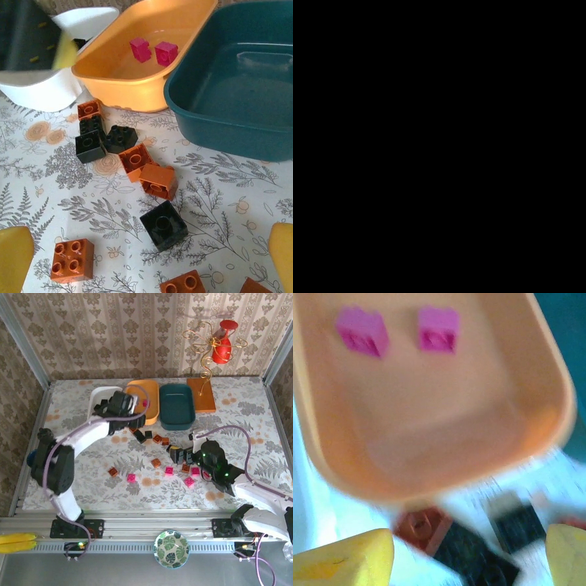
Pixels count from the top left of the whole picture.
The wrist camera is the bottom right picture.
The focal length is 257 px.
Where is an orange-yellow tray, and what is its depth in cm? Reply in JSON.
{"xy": [450, 425], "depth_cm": 21.5}
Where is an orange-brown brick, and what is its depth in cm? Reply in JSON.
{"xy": [421, 527], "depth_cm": 17.6}
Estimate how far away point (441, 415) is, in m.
0.216
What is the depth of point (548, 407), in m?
0.179
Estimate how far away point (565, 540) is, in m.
0.077
